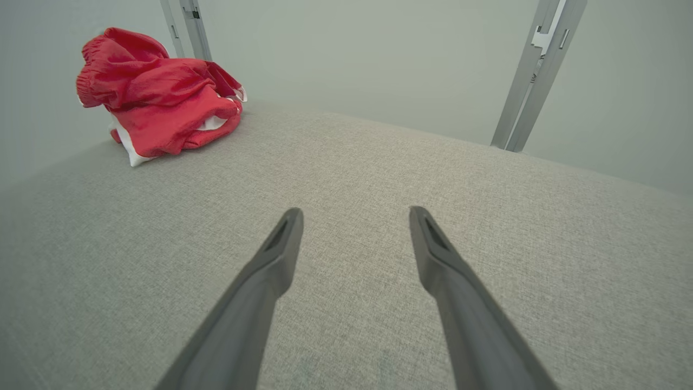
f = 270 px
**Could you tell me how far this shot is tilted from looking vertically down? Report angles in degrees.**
49°

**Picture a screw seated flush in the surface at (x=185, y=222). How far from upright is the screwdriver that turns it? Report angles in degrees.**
0°

